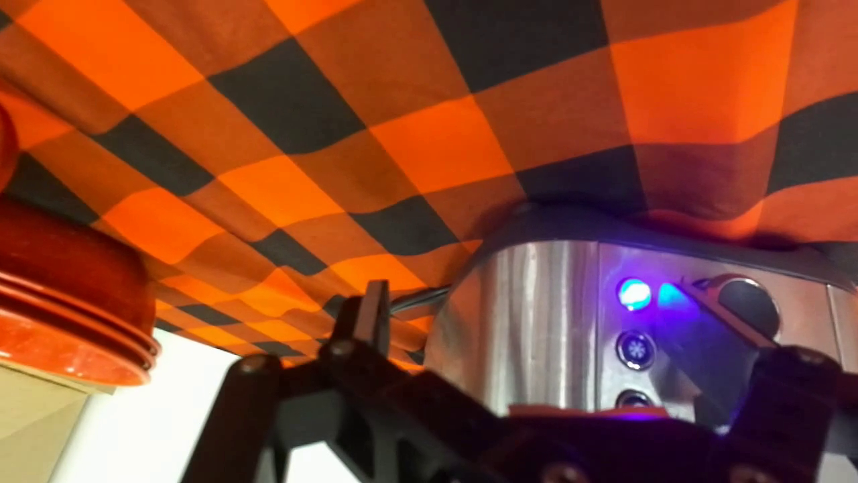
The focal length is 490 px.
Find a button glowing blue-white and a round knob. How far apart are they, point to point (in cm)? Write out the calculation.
Button glowing blue-white: at (635, 294), depth ≈ 16.1 cm
Round knob: at (748, 304), depth ≈ 15.7 cm
Difference across the image ≈ 3.5 cm
Depth difference = 16.1 − 15.7 = 0.4 cm
Distance = √(difference across the image² + depth difference²) = √(3.5² + 0.4²) = 3.5 cm
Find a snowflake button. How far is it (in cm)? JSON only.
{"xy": [635, 349], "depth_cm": 15.6}
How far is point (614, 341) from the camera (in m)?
0.157
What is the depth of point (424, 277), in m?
0.267
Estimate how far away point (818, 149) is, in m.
0.147
